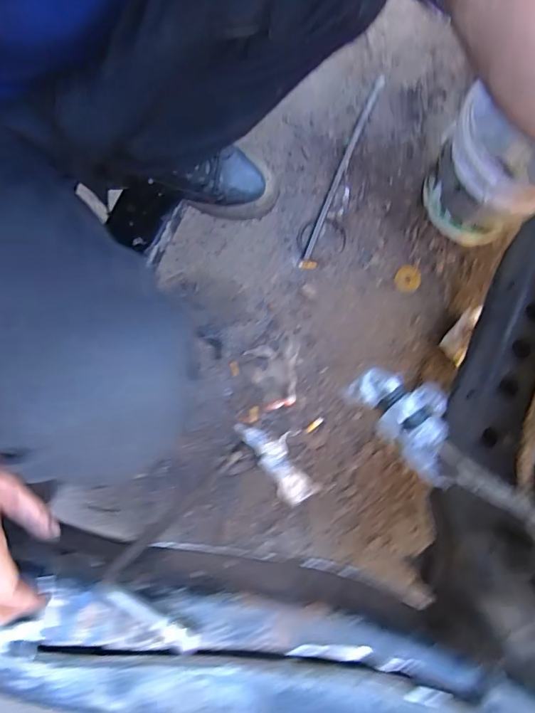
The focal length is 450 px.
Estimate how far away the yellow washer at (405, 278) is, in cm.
103.4
